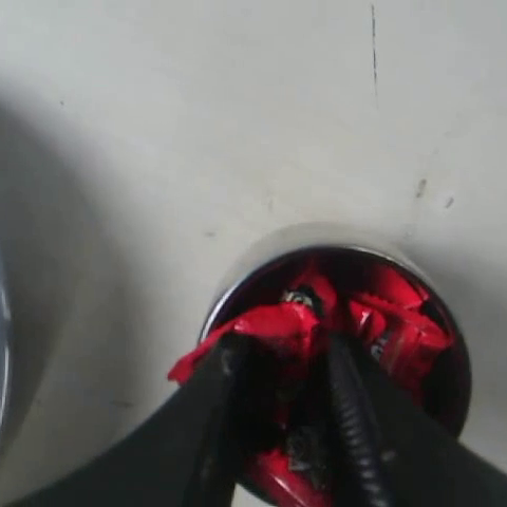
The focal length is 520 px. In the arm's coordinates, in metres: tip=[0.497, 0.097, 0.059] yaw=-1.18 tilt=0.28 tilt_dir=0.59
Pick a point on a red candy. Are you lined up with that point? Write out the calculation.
Red candy: pixel (279, 322)
Going straight down, the gripper lands at: (290, 369)
Error right in the image ~ -0.003 m
Error up in the image ~ 0.011 m
Image right, in the arm's axes = (cos(yaw), sin(yaw)) = (cos(-1.18), sin(-1.18)) = (0.381, -0.925)
Image up, in the arm's axes = (-sin(yaw), cos(yaw)) = (0.925, 0.381)
Move = error right * image right + error up * image up = -0.003 * (0.381, -0.925) + 0.011 * (0.925, 0.381) = (0.009, 0.007) m
Target = tip + move = (0.497, 0.097) + (0.009, 0.007) = (0.506, 0.104) m
Distance to move = sqrt(0.009**2 + 0.007**2) = 0.011 m
Lined up (within 0.02 m)? 0.011 < 0.02, so yes
